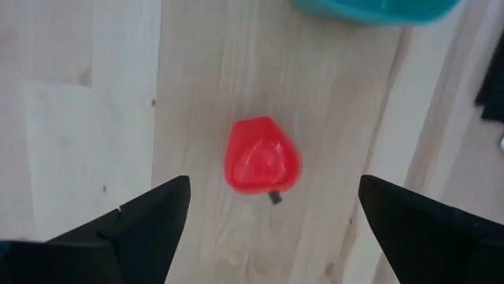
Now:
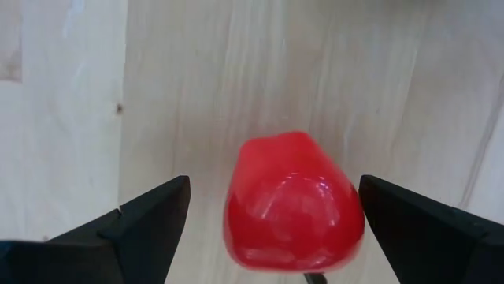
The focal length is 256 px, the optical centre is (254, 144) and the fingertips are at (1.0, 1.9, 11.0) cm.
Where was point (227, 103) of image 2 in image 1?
[223, 98]
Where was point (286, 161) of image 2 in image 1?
[258, 132]
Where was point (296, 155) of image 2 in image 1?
[263, 129]
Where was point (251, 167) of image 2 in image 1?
[239, 136]
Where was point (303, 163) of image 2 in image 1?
[267, 134]
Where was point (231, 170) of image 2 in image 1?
[227, 139]
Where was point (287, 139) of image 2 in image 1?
[259, 120]
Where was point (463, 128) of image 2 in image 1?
[364, 114]
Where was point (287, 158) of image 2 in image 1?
[259, 131]
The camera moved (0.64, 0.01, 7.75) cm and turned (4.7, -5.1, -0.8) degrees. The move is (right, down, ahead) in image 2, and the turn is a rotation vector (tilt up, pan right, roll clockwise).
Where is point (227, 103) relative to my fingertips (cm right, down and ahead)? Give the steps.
Match in image 1: (223, 98)
Lens distortion: small, but the point shifts too little to triangulate reliably
Depth: about 12.0 cm
Right of the camera = (x - centre x) * depth / focal length = (227 - 254) * 12.0 / 256 = -1.3 cm
Down from the camera = (y - centre y) * depth / focal length = (103 - 144) * 12.0 / 256 = -1.9 cm
From the fingertips = (right, down, depth) - fingertips = (-1.3, -1.9, 12.0) - (1.0, 1.9, 11.0) = (-2.3, -3.8, 1.0) cm
Would the fingertips close on that exact spot? no
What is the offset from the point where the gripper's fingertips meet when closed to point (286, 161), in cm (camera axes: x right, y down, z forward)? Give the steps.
Match in image 1: (258, 132)
Lens distortion: small
Without the rotation = (258, 132) rotated by (-4.7, 5.1, 0.8) degrees = (281, 153)
Disparity in y = 153 - 161 = -8 px, too small to triangulate
Depth: about 9.4 cm
Right of the camera = (x - centre x) * depth / focal length = (286 - 254) * 9.4 / 256 = 1.2 cm
Down from the camera = (y - centre y) * depth / focal length = (161 - 144) * 9.4 / 256 = 0.6 cm
From the fingertips = (right, down, depth) - fingertips = (1.2, 0.6, 9.4) - (1.0, 1.9, 11.0) = (0.2, -1.3, -1.6) cm
Would the fingertips close on that exact spot? maybe
